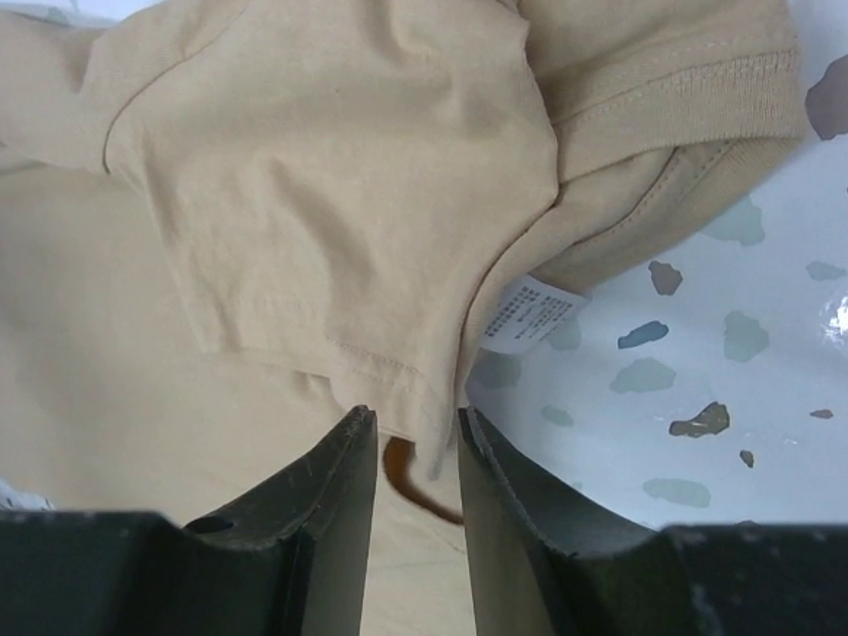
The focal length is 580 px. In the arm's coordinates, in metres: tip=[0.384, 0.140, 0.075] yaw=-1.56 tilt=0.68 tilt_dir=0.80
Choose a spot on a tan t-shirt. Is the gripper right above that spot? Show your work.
Tan t-shirt: pixel (353, 157)
Where the gripper would land: (473, 362)
Error right in the image ≈ -0.056 m
Error up in the image ≈ 0.056 m
Image right, in the arm's axes = (cos(yaw), sin(yaw)) = (cos(-1.56), sin(-1.56)) = (0.011, -1.000)
Image up, in the arm's axes = (-sin(yaw), cos(yaw)) = (1.000, 0.011)
Move = error right * image right + error up * image up = -0.056 * (0.011, -1.000) + 0.056 * (1.000, 0.011) = (0.055, 0.057) m
Target = tip + move = (0.384, 0.140) + (0.055, 0.057) = (0.439, 0.197) m
Distance to move = sqrt(0.055^2 + 0.057^2) = 0.079 m
Lined up (within 0.02 m)? 0.079 >= 0.02, so no
